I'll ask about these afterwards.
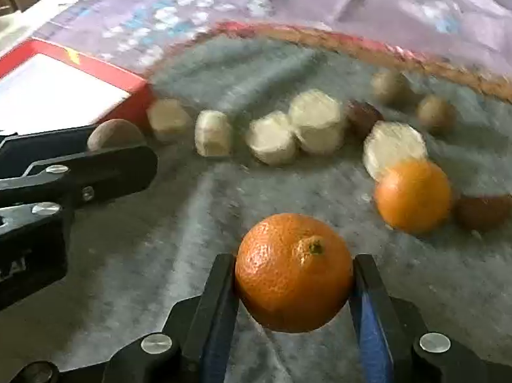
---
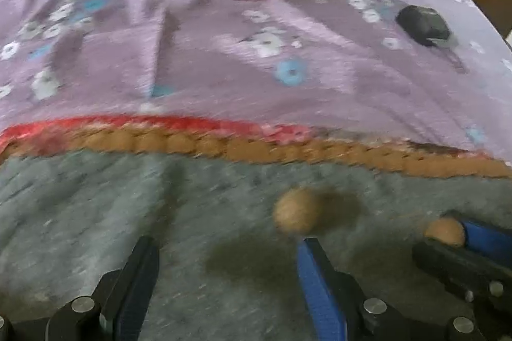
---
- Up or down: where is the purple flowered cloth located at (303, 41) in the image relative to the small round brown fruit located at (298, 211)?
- Up
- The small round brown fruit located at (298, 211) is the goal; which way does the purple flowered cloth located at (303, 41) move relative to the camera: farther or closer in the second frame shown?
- Closer
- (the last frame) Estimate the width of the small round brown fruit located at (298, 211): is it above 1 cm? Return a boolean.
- True
